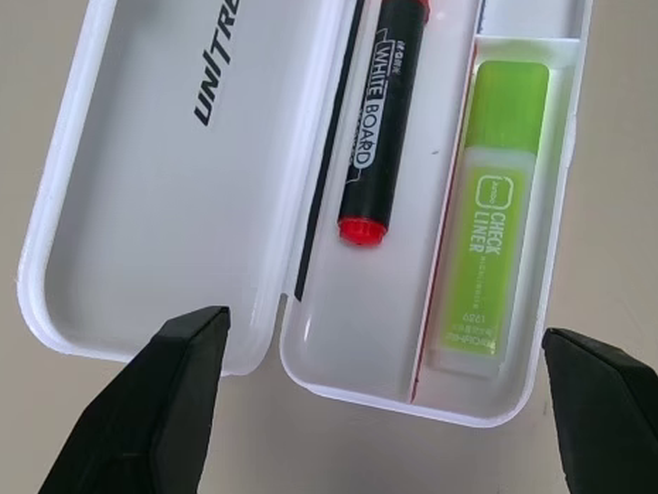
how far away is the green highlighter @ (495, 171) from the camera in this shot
19.3 centimeters
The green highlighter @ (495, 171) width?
2.5 centimeters
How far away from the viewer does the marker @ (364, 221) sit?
19.6 centimeters
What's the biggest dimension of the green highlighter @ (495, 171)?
11.3 centimeters
